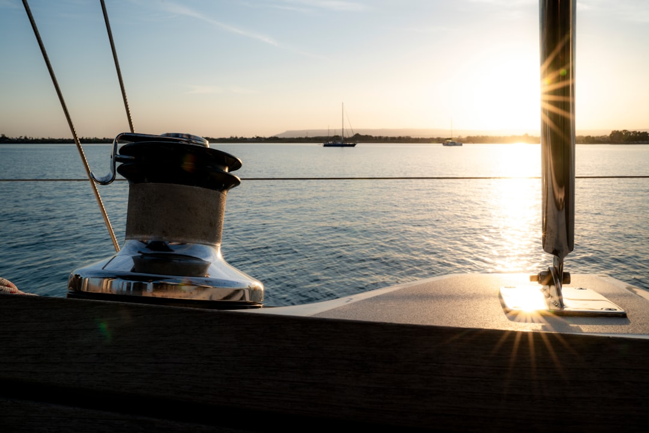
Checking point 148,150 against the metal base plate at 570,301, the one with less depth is point 148,150.
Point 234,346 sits 31.7 cm from the camera.
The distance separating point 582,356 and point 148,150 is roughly 26.6 cm.
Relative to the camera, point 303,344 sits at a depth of 31.5 cm.
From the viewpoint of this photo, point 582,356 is 30.6 cm away.
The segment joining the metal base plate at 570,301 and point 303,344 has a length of 33.3 cm.
